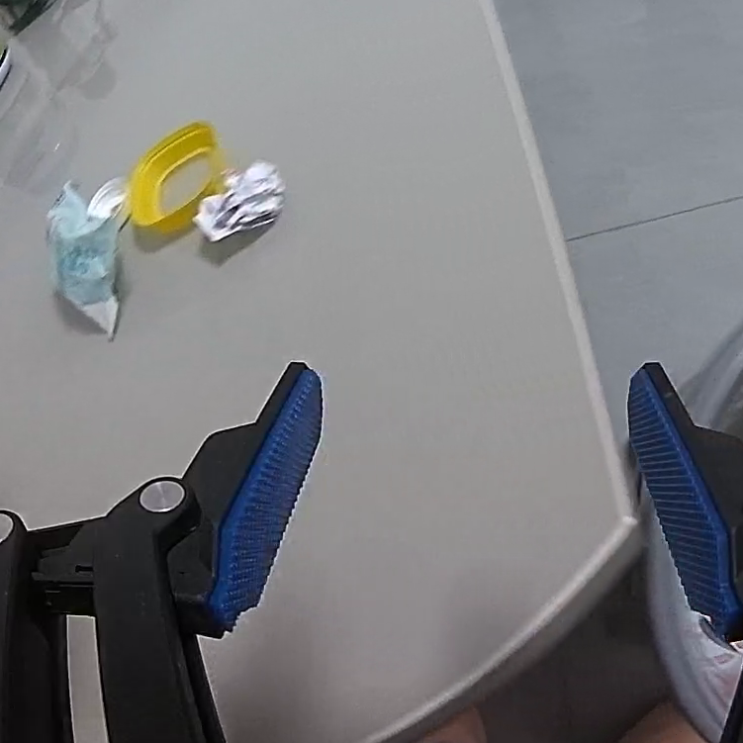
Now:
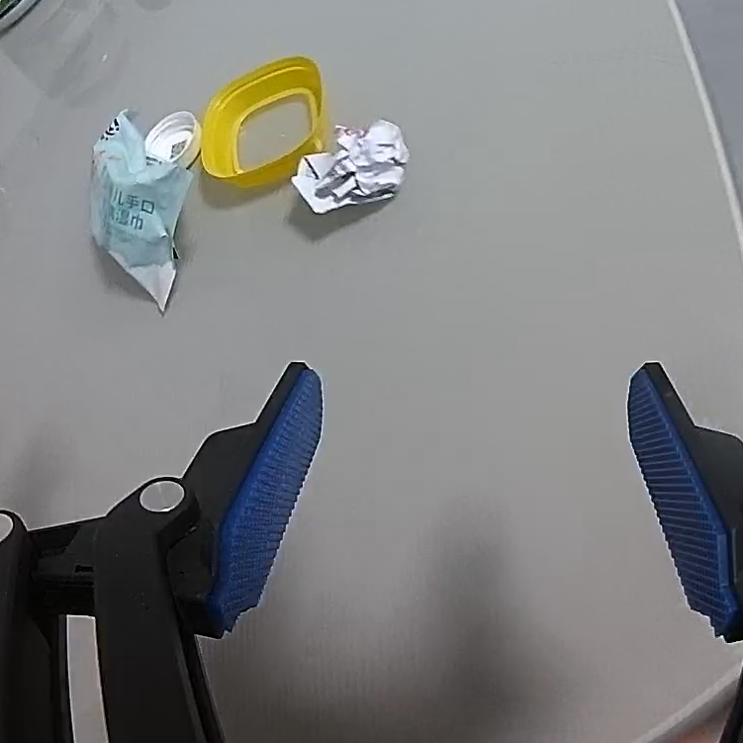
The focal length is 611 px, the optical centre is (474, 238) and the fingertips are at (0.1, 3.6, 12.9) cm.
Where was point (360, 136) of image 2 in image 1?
[242, 175]
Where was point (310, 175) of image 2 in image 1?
[208, 212]
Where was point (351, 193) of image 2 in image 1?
[239, 221]
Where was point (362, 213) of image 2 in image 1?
[251, 237]
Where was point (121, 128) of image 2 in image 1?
[67, 196]
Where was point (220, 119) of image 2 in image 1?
[144, 179]
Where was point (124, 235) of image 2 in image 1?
[74, 280]
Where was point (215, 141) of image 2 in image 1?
[141, 197]
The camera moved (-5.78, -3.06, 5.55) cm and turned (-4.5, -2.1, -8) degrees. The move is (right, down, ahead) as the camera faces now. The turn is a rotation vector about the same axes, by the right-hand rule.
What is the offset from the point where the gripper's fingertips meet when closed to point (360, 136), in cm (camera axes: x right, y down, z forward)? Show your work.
Match in image 1: (242, 175)
Lens distortion: too large to triangulate
Depth ≈ 26.0 cm
Right of the camera = (x − centre x) × depth / focal length = (360 − 474) × 26.0 / 611 = -4.9 cm
Down from the camera = (y − centre y) × depth / focal length = (136 − 238) × 26.0 / 611 = -4.3 cm
Offset = (right, down, depth) − fingertips = (-4.9, -4.3, 26.0) − (0.1, 3.6, 12.9) = (-5.0, -7.9, 13.1) cm
If I closed now, would that point be between the fingertips? no
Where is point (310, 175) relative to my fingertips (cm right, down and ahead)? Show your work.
Match in image 1: (208, 212)
Lens distortion: too large to triangulate
Depth ≈ 26.4 cm
Right of the camera ≈ -7.3 cm
Down from the camera ≈ -2.8 cm
Offset = (right, down, depth) − fingertips = (-7.3, -2.8, 26.4) − (0.1, 3.6, 12.9) = (-7.4, -6.4, 13.5) cm
If I closed now, would that point be between the fingertips? no
